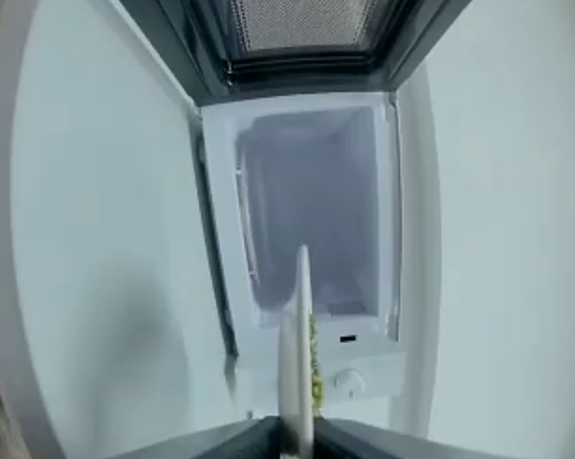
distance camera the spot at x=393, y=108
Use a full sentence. In this image, the depth of the spot at x=393, y=108 is roughly 33.8 centimeters.
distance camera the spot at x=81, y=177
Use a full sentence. In this image, the depth of the spot at x=81, y=177 is roughly 13.4 centimeters.
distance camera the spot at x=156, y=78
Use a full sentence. In this image, the depth of the spot at x=156, y=78 is roughly 24.3 centimeters.
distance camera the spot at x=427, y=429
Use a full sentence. In this image, the depth of the spot at x=427, y=429 is roughly 109.6 centimeters.
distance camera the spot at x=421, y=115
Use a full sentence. In this image, the depth of the spot at x=421, y=115 is roughly 112.4 centimeters.
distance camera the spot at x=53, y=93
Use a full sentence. In this image, the depth of the spot at x=53, y=93 is roughly 11.3 centimeters.
